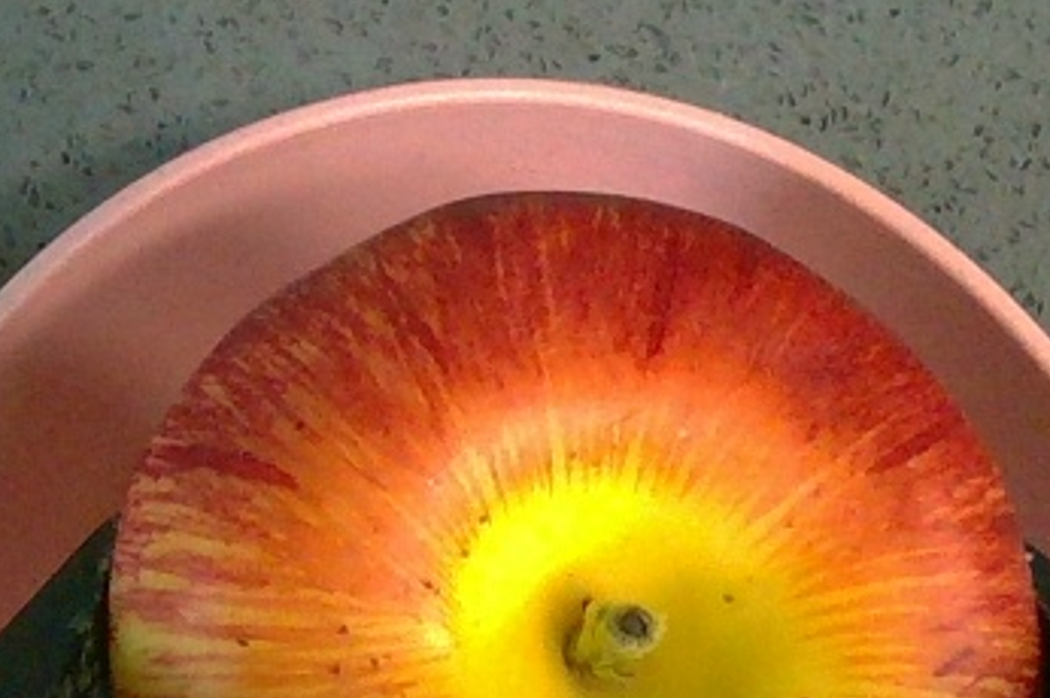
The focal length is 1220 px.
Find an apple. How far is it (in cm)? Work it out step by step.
Position in the image: (578, 626)
Edges: (113, 591), (1030, 591)
Size in pixels = 1030 - 113 = 917 px
Actual size ≈ 6.0 cm
Depth = focal length · actual size / size in pixels = 1220 · 6.0 / 917 = 8.0 cm
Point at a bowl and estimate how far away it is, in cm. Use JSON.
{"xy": [10, 456], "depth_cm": 11.8}
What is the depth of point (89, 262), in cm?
11.9
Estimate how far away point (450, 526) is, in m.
0.077
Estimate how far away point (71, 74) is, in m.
0.194
